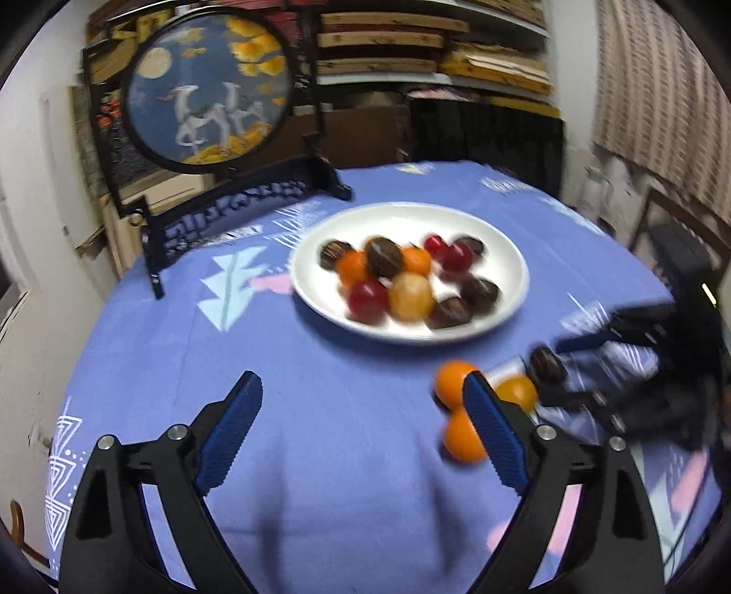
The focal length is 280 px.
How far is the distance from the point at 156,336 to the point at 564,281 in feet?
1.654

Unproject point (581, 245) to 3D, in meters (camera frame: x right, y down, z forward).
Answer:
(0.352, -0.088, 0.341)

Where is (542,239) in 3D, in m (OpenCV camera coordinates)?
(0.279, -0.094, 0.361)

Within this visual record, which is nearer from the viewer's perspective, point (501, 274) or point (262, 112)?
point (501, 274)

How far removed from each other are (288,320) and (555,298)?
11.70 inches

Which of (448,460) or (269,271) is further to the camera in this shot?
(269,271)

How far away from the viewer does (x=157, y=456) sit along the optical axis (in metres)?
0.054

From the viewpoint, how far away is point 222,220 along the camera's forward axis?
0.428 metres

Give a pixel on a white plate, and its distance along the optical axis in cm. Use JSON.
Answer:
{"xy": [511, 256], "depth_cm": 28.6}

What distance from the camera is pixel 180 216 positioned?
367mm

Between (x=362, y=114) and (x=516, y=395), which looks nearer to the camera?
(x=516, y=395)

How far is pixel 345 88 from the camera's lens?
3.281 feet

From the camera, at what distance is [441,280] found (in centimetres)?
29.4

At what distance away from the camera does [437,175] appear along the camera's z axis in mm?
594

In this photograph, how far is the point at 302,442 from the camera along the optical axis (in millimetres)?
178

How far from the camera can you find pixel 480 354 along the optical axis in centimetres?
22.5

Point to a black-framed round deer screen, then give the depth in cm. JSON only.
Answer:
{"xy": [205, 90], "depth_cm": 28.9}

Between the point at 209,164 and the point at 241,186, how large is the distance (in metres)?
0.073

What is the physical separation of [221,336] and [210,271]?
0.138m
